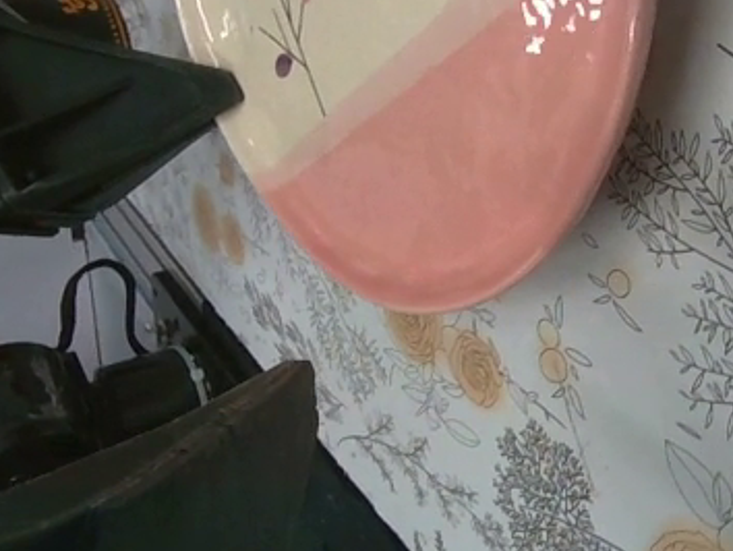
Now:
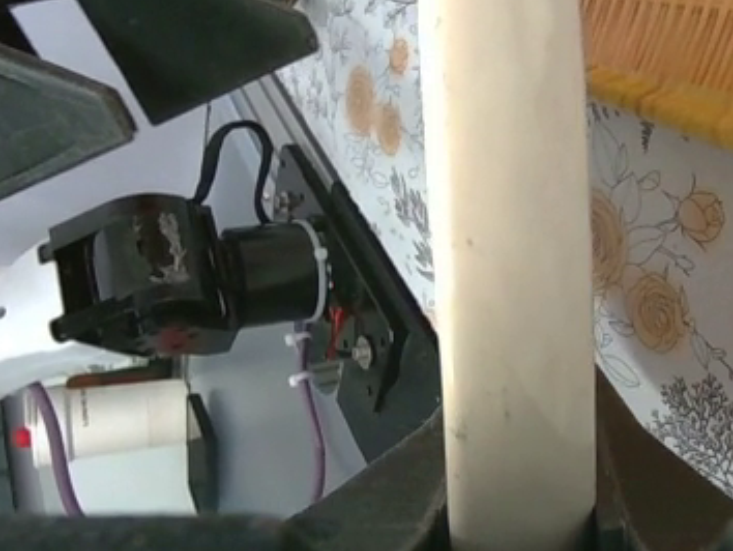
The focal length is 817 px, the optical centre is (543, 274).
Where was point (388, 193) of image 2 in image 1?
[245, 302]
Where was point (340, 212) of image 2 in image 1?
[213, 330]
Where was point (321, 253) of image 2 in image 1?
[198, 375]
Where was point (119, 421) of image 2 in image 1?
out of view
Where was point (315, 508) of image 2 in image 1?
on the gripper
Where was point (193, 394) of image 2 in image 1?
hidden
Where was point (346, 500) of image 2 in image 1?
on the gripper
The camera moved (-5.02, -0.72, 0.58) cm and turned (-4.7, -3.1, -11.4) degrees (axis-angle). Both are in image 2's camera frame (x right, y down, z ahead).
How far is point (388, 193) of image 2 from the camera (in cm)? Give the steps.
Same point in image 1: (245, 302)
Lens distortion: small
With the camera's turn undone = (245, 302) rotated by (4.7, 3.1, 11.4) degrees = (300, 181)
Parallax in x = 300 - 388 = -88 px
Pixels from centre = 300 - 543 = -243 px
Depth = (focal length * move right - pixels from centre * move ahead) / parallax = (817 * (-5.02) - (-243) * 0.58) / (-88) = (-4101.34 - (-140.94)) / (-88) = -3960.4 / (-88) = 45.0 cm
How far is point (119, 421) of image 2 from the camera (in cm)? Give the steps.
Same point in image 1: out of view, so can't triangulate
Depth ~ 89.8 cm
